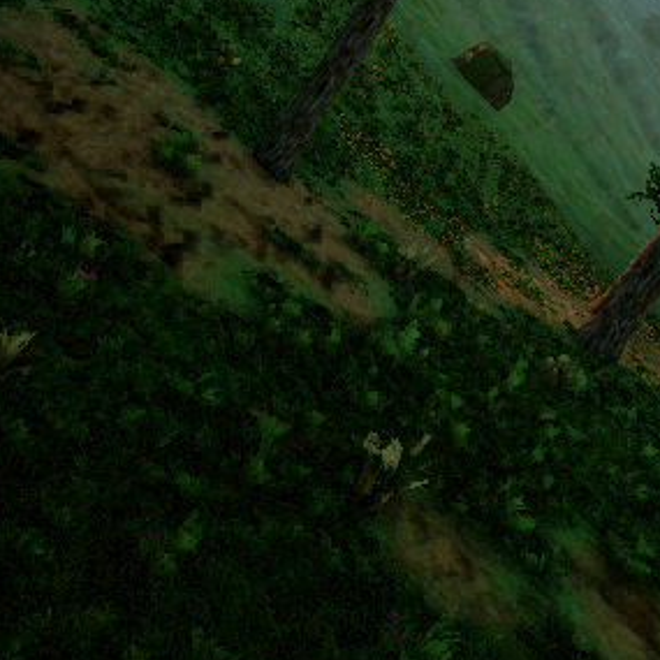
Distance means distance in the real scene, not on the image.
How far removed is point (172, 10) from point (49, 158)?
39.8 ft

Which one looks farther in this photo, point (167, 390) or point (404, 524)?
point (404, 524)

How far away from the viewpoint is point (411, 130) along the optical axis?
27.2 m

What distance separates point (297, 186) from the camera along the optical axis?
1499cm

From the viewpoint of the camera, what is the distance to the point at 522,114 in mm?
57473

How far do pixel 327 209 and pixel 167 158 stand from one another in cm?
590

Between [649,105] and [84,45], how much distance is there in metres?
80.4

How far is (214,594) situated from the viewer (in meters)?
4.70

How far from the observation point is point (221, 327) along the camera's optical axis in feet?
23.2

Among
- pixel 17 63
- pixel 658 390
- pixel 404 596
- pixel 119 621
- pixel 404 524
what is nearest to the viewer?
pixel 119 621

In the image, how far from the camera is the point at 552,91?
217ft

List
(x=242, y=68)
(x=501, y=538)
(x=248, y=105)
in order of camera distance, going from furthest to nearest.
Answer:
(x=242, y=68), (x=248, y=105), (x=501, y=538)

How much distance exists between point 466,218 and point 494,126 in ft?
51.8

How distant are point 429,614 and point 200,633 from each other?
75.8 inches

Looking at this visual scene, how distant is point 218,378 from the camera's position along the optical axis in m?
6.24

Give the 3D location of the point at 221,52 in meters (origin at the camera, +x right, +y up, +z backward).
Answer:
(-2.82, 7.21, -18.08)

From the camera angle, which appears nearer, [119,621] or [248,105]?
[119,621]

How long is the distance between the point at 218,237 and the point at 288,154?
5.58 meters

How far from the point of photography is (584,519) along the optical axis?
9.06m

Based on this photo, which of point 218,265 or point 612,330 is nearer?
point 218,265

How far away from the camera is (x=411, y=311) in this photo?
11009mm

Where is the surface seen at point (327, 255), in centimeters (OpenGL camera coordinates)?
(-8, 120, -1147)

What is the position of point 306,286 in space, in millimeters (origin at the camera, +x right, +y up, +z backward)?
(-333, 612, -9499)
